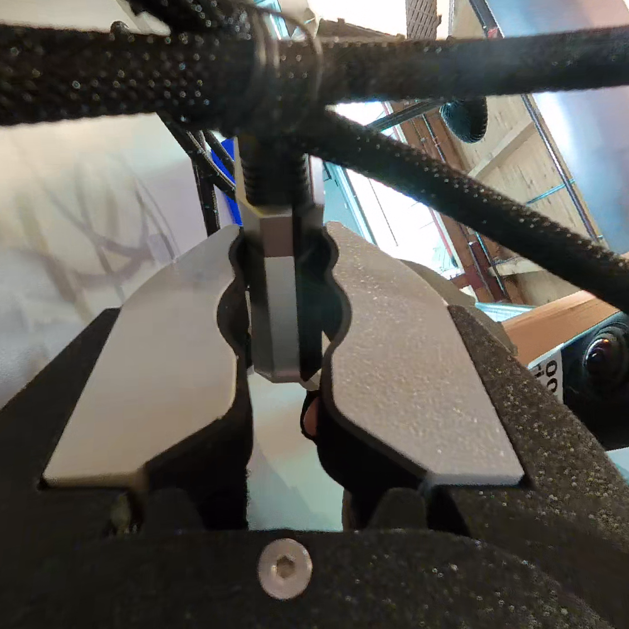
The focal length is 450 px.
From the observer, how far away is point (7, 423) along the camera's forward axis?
0.07m

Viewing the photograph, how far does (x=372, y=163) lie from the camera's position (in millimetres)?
74

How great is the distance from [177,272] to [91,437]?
0.144ft

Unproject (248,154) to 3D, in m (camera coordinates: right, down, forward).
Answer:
(-0.014, -0.034, 0.089)

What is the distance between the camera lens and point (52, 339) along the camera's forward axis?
15.1 centimetres

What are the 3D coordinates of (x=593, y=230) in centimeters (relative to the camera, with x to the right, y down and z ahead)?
(205.6, -66.1, 343.2)

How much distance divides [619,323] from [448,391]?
0.448 feet

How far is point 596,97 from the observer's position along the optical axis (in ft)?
6.77

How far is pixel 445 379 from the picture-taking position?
8.1 centimetres

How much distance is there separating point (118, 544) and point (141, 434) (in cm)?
1.8

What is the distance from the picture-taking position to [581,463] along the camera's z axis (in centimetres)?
7.0

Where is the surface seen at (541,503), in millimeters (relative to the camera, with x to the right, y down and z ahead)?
(30, 24, 65)

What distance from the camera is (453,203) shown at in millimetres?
78

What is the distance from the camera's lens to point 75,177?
202mm

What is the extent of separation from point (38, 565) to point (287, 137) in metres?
0.07

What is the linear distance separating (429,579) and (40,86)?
69mm

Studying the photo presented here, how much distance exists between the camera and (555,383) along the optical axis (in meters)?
0.21
